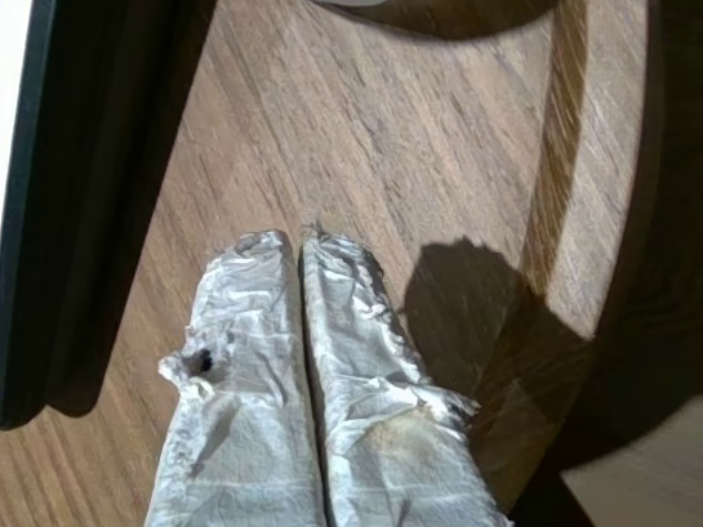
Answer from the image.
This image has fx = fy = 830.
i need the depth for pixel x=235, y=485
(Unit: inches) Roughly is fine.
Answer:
About 3 in.
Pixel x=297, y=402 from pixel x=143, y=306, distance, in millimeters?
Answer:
About 123 mm.
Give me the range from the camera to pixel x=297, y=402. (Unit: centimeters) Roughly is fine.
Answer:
About 9 cm.
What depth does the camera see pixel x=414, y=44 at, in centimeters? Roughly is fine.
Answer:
About 18 cm.
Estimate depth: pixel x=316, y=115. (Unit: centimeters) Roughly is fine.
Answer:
About 19 cm.
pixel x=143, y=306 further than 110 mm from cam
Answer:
Yes.
